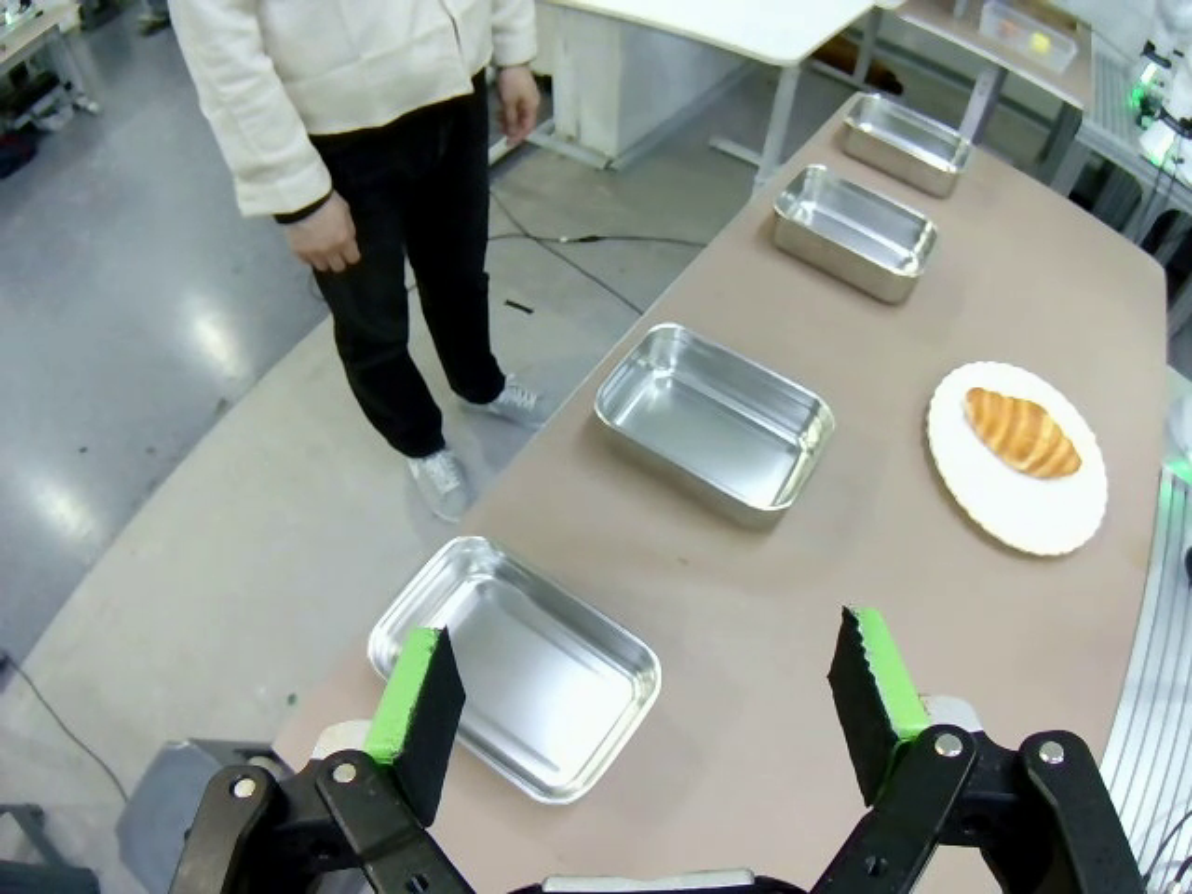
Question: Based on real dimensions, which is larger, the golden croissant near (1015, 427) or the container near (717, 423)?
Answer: container

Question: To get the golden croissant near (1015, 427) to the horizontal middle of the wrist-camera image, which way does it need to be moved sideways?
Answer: left

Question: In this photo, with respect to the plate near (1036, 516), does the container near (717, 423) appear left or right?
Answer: left

